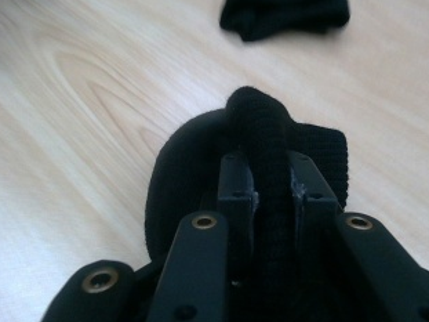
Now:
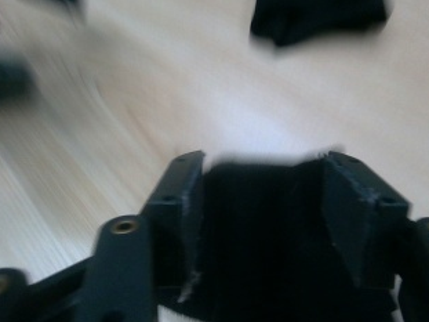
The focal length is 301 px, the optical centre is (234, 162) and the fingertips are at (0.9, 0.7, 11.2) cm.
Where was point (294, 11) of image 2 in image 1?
[263, 5]
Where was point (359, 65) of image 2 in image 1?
[318, 64]
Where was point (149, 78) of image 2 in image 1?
[115, 55]
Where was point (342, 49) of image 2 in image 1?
[304, 47]
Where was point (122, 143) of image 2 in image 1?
[85, 122]
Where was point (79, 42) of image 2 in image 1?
[38, 7]
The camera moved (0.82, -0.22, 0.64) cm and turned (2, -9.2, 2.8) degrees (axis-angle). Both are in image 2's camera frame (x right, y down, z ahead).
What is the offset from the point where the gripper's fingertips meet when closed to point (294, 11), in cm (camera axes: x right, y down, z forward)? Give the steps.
Match in image 1: (263, 5)
Lens distortion: small
Without the rotation = (263, 5) rotated by (-2, 9.2, -2.8) degrees = (304, 12)
Parallax in x = 304 - 294 = 10 px
Pixels from centre = 304 - 234 = 70 px
Depth = (focal length × move right - pixels from centre × move ahead) / parallax = (301 × 0.82 - 70 × 0.64) / 10 = (246.82 - 44.8) / 10 = 202.02 / 10 = 20.2 cm
Right of the camera = (x - centre x) × depth / focal length = (294 - 234) × 20.2 / 301 = 4.0 cm
Down from the camera = (y - centre y) × depth / focal length = (11 - 162) × 20.2 / 301 = -10.1 cm
From the fingertips = (right, down, depth) - fingertips = (4.0, -10.1, 20.2) - (0.9, 0.7, 11.2) = (3.1, -10.8, 9.0) cm
Between the fingers? no
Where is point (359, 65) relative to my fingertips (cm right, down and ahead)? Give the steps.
Match in image 1: (318, 64)
Lens distortion: small
Without the rotation = (318, 64) rotated by (-2, 9.2, -2.8) degrees = (367, 65)
Parallax in x = 367 - 359 = 8 px, too small to triangulate
Depth ≈ 19.3 cm
Right of the camera = (x - centre x) × depth / focal length = (359 - 234) × 19.3 / 301 = 8.0 cm
Down from the camera = (y - centre y) × depth / focal length = (65 - 162) × 19.3 / 301 = -6.2 cm
From the fingertips = (right, down, depth) - fingertips = (8.0, -6.2, 19.3) - (0.9, 0.7, 11.2) = (7.1, -6.9, 8.1) cm
Between the fingers? no
